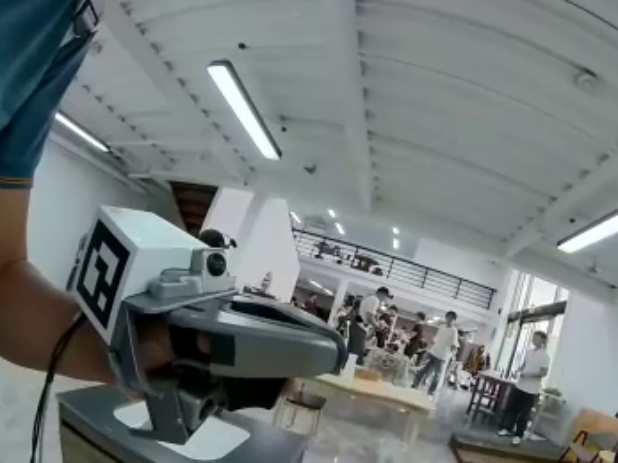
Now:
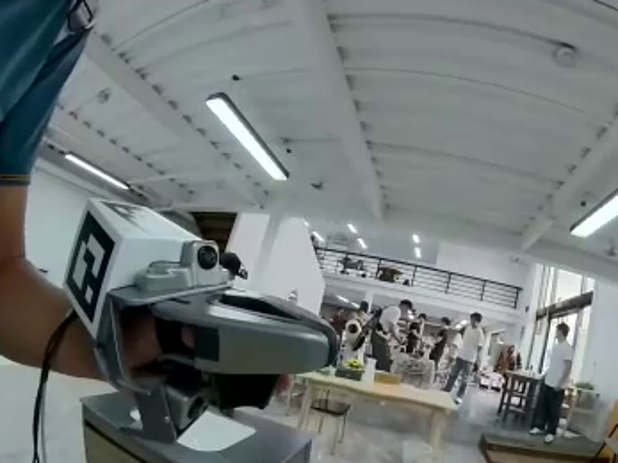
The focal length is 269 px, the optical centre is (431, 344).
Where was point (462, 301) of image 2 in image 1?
[436, 297]
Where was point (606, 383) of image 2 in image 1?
[572, 391]
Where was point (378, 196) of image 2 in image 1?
[370, 188]
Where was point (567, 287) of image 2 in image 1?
[541, 294]
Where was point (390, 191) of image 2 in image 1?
[382, 183]
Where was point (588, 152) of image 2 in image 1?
[587, 174]
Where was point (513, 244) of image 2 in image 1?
[498, 250]
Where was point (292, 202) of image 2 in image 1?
[280, 182]
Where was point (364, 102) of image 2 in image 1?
[373, 91]
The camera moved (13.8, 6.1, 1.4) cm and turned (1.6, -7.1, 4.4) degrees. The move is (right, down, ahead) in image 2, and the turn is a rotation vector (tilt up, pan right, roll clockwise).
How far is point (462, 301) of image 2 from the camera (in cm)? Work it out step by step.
Same point in image 1: (436, 297)
Lens distortion: small
With the camera's turn undone = (436, 297) rotated by (-1.6, 7.1, -4.4) degrees = (466, 303)
Parallax in x = 466 - 462 = 4 px, too small to triangulate
Depth by eye ~ 455.0 cm
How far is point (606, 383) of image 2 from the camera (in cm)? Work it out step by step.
Same point in image 1: (572, 391)
Lens distortion: too large to triangulate
Depth by eye ~ 356.1 cm
